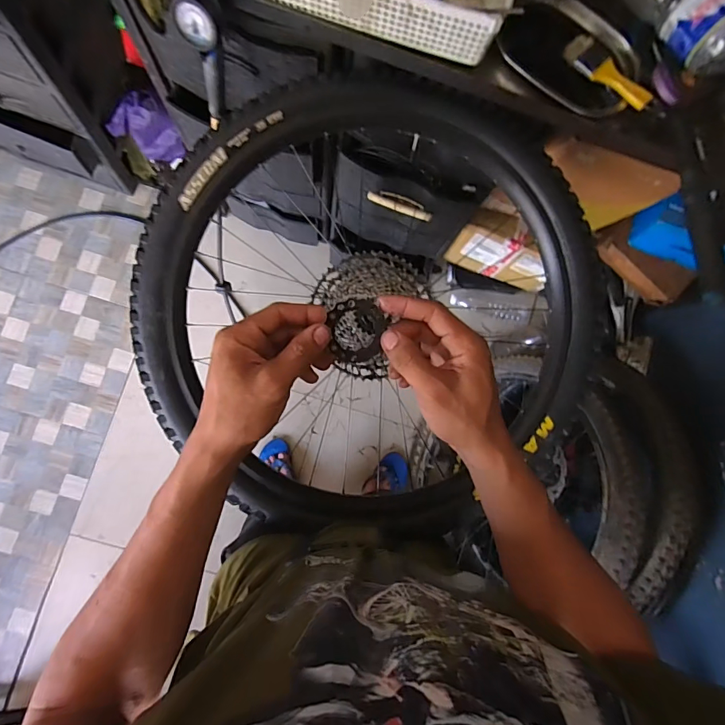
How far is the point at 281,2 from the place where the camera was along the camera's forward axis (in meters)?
0.561

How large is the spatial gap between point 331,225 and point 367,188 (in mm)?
392

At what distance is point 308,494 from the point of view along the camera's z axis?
0.690 m

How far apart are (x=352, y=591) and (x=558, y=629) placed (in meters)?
0.163

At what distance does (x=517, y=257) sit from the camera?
1.109 metres

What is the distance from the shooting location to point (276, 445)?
4.400ft

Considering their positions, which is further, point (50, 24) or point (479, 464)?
point (50, 24)

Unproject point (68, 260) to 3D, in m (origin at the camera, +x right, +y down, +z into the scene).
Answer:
(-0.912, -0.318, 1.325)

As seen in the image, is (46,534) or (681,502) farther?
(46,534)

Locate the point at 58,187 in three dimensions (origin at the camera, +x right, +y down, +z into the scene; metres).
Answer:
(-0.946, -0.544, 1.329)

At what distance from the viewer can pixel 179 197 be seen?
63.3cm

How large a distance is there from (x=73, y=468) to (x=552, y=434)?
1322mm

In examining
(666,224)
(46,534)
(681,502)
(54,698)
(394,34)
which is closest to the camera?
(54,698)

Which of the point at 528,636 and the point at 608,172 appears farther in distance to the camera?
the point at 608,172

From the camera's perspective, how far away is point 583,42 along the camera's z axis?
60.7cm

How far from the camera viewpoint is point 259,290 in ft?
4.656

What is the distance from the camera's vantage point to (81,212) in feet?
4.411

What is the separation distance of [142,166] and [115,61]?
0.278 metres

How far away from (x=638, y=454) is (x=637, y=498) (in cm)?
10.7

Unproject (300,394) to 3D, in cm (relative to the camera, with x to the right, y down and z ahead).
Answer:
(-19.6, 10.3, 135.8)

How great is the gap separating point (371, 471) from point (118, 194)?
1.196 meters

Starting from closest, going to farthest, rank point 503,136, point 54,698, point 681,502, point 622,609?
point 54,698
point 622,609
point 503,136
point 681,502

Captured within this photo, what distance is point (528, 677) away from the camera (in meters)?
0.257
